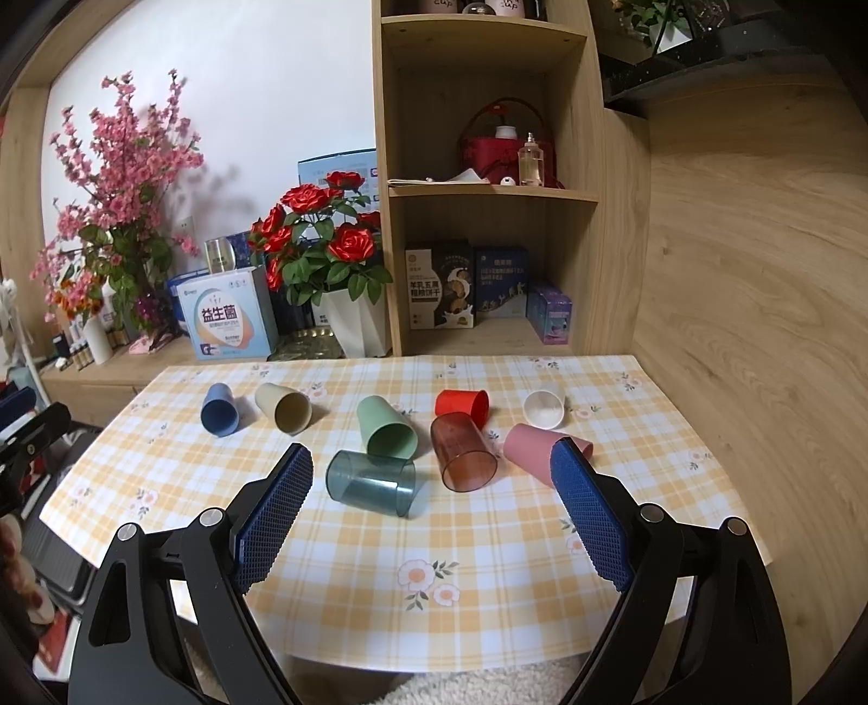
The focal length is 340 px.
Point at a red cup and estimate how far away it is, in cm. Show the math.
Location: (450, 400)
Edges: (437, 396), (488, 411)
Apparent span = √((488 - 437)² + (411 - 396)²) = 53 px
Real span ≈ 8.1 cm
Depth = focal length · real span / apparent span = 340 · 8.1 / 53 = 52.0 cm
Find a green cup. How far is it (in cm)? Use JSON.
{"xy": [381, 422], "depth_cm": 41.8}
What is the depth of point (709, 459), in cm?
37.4
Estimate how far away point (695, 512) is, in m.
0.300
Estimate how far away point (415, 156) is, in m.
0.797
